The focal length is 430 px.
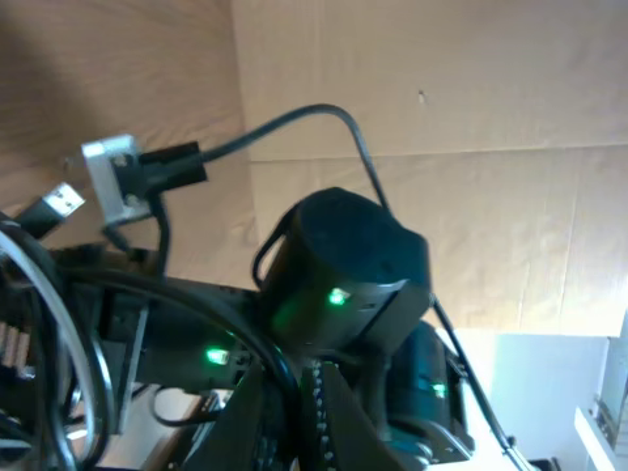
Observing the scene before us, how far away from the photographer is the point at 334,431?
0.211 ft

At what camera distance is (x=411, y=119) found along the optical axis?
33.20 inches

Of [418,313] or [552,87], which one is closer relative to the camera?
[418,313]

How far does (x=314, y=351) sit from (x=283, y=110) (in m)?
0.76

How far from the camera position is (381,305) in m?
0.18

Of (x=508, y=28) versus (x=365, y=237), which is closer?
(x=365, y=237)

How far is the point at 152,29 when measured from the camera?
0.56 m

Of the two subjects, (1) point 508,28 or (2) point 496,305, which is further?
(2) point 496,305

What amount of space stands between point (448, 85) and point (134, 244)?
24.82 inches

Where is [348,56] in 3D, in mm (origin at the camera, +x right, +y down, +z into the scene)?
(66, -346, 825)

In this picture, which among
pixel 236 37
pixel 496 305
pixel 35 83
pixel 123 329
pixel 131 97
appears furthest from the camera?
pixel 496 305

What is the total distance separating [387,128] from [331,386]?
82.8cm

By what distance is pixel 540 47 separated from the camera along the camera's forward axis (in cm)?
75.9

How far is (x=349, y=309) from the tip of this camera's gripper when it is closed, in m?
0.09

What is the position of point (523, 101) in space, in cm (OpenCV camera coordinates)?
(38.5, -24.6, 79.3)

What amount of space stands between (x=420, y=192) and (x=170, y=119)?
0.52m

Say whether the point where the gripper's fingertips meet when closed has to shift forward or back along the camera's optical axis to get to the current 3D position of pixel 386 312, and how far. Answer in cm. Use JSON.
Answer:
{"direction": "forward", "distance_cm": 9.2}

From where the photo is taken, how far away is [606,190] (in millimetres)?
819

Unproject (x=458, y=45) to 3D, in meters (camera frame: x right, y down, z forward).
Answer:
(0.263, -0.347, 0.783)

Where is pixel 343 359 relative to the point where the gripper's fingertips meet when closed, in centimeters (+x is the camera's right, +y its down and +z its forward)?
(1.9, 2.6, 11.0)

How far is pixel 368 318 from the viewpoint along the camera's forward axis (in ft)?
0.61

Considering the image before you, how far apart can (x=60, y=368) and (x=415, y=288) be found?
15.2 centimetres

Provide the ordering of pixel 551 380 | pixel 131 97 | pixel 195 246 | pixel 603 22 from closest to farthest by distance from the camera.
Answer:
1. pixel 131 97
2. pixel 195 246
3. pixel 603 22
4. pixel 551 380

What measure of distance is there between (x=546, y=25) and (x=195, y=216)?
683 mm

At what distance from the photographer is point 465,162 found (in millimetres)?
852

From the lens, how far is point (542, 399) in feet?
11.78

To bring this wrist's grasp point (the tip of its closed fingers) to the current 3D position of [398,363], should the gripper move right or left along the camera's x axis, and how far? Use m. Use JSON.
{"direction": "right", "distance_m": 0.052}
